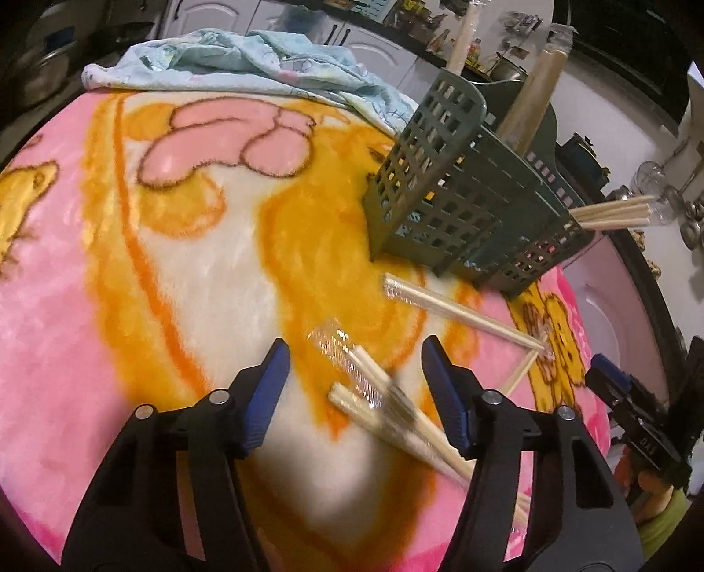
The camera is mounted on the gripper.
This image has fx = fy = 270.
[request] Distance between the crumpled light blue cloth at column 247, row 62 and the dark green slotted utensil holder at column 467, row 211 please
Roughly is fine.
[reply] 32 cm
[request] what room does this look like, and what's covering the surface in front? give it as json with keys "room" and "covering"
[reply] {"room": "kitchen", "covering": "soft pink, orange and white blanket or cloth"}
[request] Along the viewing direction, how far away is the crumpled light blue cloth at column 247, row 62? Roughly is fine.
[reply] 24 cm
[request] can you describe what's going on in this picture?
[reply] a gripper is reaching over a surface covered with a colorful fuzzy cloth, where a few wrapped wooden chopsticks are lying loose. a dark green basket with more chopsticks in it stands nearby, and a light blue cloth is bunched up at the far edge. there are kitchen cabinets and cookware in the background, and another gripper is coming in from the right.
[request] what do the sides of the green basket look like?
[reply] they're covered in a grid of small cut-out holes.
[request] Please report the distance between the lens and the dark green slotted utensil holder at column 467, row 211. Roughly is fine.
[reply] 15 cm
